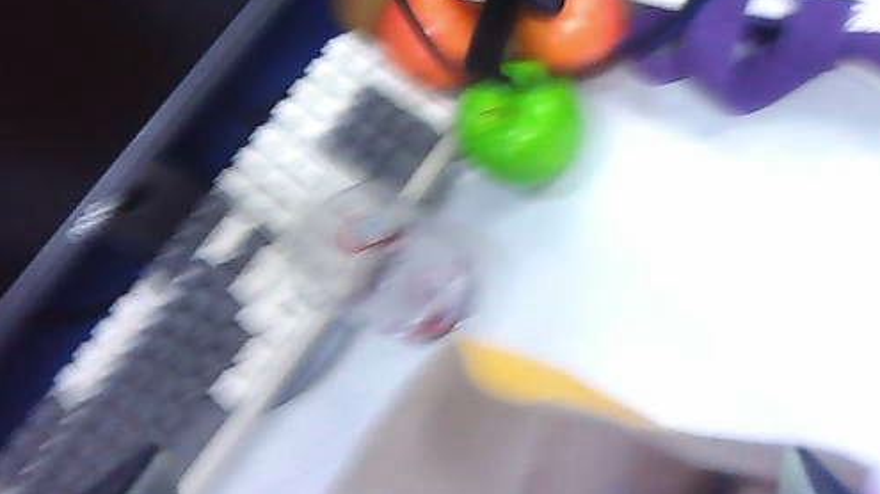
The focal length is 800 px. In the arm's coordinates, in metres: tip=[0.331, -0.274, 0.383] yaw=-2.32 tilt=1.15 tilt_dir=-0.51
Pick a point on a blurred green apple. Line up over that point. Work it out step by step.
Blurred green apple: at (523, 125)
Where the gripper would land: below the picture
Offset right in the picture ≈ -0.148 m
Offset up in the picture ≈ 0.254 m
Picture right, in the arm's axes = (cos(yaw), sin(yaw)) = (cos(-2.32), sin(-2.32)) = (-0.681, -0.732)
Picture up, in the arm's axes = (-sin(yaw), cos(yaw)) = (0.732, -0.681)
Move = offset right * picture right + offset up * picture up = -0.148 * (-0.681, -0.732) + 0.254 * (0.732, -0.681) = (0.287, -0.065) m
Target = tip + move = (0.331, -0.274) + (0.287, -0.065) = (0.618, -0.339) m
Length of the move = sqrt(0.287^2 + (-0.065)^2) = 0.294 m
Lined up to begin with (within 0.02 m)? 0.294 >= 0.02, so no
